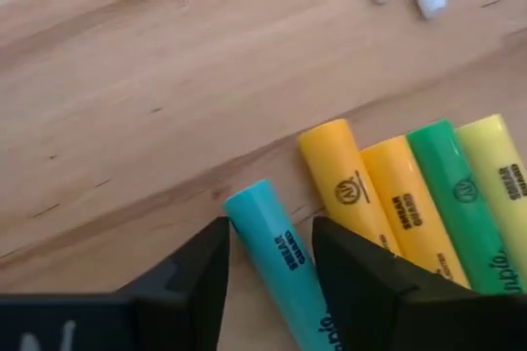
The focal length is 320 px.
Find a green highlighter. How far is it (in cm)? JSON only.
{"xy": [472, 230], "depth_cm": 10.9}
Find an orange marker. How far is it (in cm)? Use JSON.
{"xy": [405, 199], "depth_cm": 10.7}
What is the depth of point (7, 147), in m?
0.116
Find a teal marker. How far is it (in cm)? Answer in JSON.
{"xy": [264, 228], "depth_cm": 10.7}
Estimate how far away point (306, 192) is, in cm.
12.3
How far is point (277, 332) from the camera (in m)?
0.114
